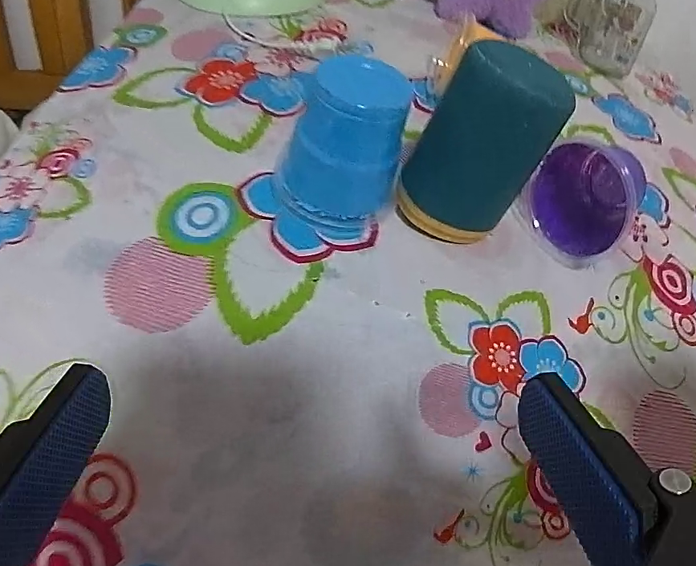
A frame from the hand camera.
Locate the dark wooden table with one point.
no dark wooden table visible

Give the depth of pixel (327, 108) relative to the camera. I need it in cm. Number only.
22.9

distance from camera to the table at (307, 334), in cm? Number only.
23.7

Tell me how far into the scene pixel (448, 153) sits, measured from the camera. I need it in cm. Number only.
24.4

